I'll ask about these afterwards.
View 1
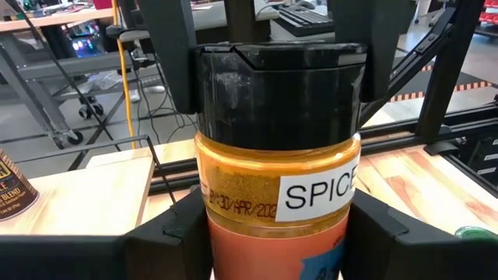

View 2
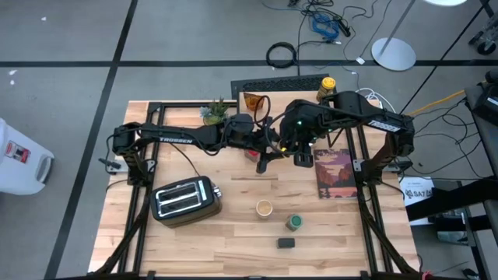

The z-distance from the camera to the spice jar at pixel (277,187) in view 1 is 2.4 inches.
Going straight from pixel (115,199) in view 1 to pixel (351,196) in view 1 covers 11.3 inches.
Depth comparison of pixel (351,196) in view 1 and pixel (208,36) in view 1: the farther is pixel (208,36) in view 1.
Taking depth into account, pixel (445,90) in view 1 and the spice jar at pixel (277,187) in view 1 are 21.5 inches apart.
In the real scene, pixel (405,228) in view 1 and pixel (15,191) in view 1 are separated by 14.7 inches, point to point.
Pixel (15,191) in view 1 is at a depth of 11.0 inches.
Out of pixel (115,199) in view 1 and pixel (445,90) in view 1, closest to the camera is pixel (115,199) in view 1.
